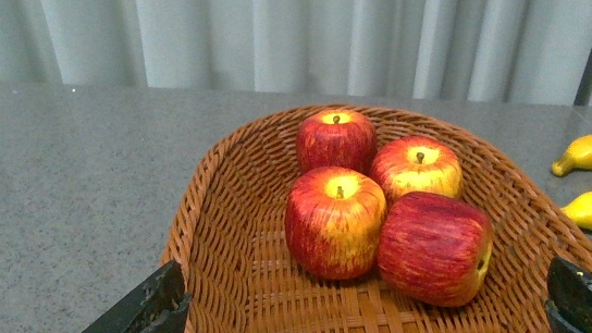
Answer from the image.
Does the width of the apple at 435,243 exceed 4.5 cm? Answer yes or no.
yes
If I'm looking through this camera, how far away is the apple at 435,243? No need to be exact.
approximately 24 cm
